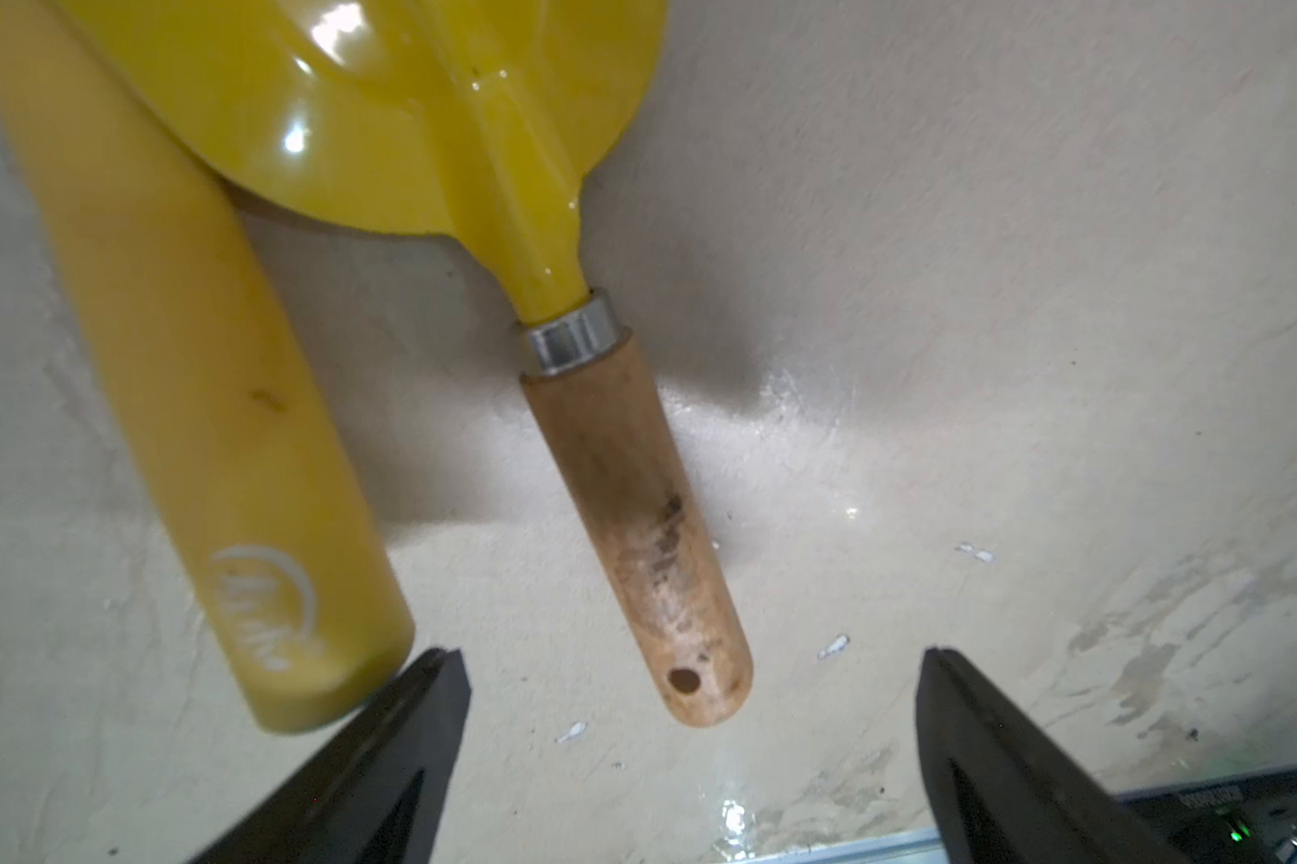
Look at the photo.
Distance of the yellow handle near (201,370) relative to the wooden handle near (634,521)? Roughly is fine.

0.06 metres.

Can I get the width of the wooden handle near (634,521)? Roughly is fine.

0.02 metres.

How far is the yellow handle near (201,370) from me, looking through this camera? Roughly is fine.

0.07 metres.

